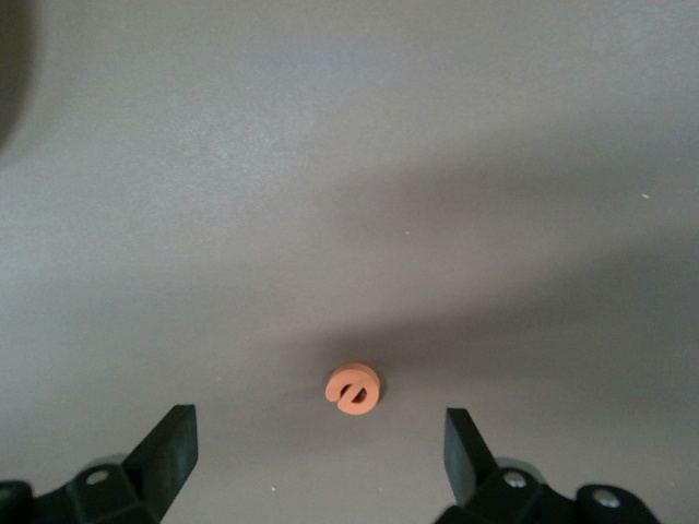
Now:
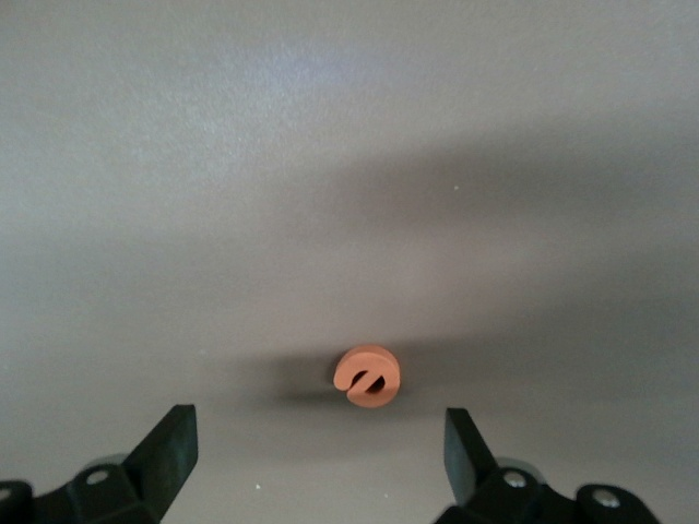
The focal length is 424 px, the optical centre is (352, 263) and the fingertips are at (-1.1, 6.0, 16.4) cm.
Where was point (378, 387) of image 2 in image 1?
[361, 398]
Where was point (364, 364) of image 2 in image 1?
[349, 379]
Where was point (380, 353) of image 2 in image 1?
[362, 369]
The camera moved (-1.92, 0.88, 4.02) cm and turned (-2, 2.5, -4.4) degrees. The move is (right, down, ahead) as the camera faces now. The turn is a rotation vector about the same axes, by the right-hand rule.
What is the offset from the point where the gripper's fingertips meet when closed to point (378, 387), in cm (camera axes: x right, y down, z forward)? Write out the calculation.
Same point in image 1: (361, 398)
Lens distortion: small
With the camera's turn undone = (361, 398) rotated by (2, -2.5, 4.4) degrees = (333, 382)
Disparity in x = 333 - 378 = -45 px
Pixels from centre = 333 - 352 = -19 px
Depth = (focal length * move right - pixels from centre * move ahead) / disparity = (424 * (-1.92) - (-19) * 4.02) / (-45) = (-814.08 - (-76.38)) / (-45) = -737.7 / (-45) = 16.4 cm
Right of the camera = (x - centre x) * depth / focal length = (378 - 352) * 16.4 / 424 = 1.0 cm
Down from the camera = (y - centre y) * depth / focal length = (387 - 263) * 16.4 / 424 = 4.8 cm
Offset = (right, down, depth) - fingertips = (1.0, 4.8, 16.4) - (-1.1, 6.0, 16.4) = (2.1, -1.2, 0.0) cm
Would closing now pinch that exact spot? maybe
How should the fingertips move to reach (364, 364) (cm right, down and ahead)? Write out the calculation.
Same point in image 1: (349, 379)
Lens distortion: small
With the camera's turn undone = (349, 379) rotated by (2, -2.5, 4.4) degrees = (322, 362)
Disparity in x = 322 - 364 = -42 px
Pixels from centre = 322 - 352 = -30 px
Depth = (focal length * move right - pixels from centre * move ahead) / disparity = (424 * (-1.92) - (-30) * 4.02) / (-42) = (-814.08 - (-120.6)) / (-42) = -693.48 / (-42) = 16.5 cm
Right of the camera = (x - centre x) * depth / focal length = (364 - 352) * 16.5 / 424 = 0.5 cm
Down from the camera = (y - centre y) * depth / focal length = (364 - 263) * 16.5 / 424 = 3.9 cm
Offset = (right, down, depth) - fingertips = (0.5, 3.9, 16.5) - (-1.1, 6.0, 16.4) = (1.6, -2.1, 0.1) cm
Would closing now pinch that exact spot? no
